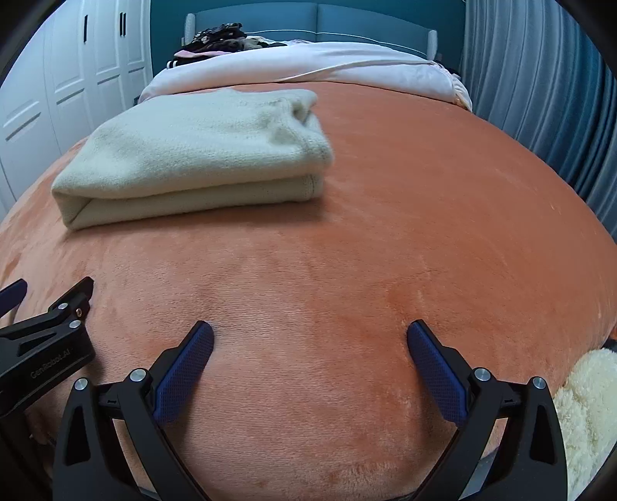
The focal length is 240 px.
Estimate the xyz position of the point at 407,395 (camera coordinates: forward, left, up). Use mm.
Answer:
(84, -41, -58)

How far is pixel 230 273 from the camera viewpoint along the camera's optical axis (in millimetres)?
120

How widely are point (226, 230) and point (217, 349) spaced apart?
0.075 metres

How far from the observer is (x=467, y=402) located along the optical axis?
0.171ft

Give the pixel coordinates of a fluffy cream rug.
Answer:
(590, 405)

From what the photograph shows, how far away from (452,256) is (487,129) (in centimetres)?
89.8

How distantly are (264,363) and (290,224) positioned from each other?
0.087 meters

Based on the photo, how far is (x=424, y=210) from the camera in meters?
0.172

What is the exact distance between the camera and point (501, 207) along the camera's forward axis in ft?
0.644

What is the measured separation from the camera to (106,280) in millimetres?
109

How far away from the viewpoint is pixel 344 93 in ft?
1.801

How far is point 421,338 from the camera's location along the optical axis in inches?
3.59

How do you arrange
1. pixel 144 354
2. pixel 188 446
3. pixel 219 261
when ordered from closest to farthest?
1. pixel 188 446
2. pixel 144 354
3. pixel 219 261

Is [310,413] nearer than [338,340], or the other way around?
[310,413]

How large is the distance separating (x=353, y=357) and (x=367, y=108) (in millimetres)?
492

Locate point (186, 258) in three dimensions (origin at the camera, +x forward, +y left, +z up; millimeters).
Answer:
(125, 72, 1)

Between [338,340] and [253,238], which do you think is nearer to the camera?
[338,340]

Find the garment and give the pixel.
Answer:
(193,154)

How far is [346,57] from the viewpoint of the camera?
0.757 meters
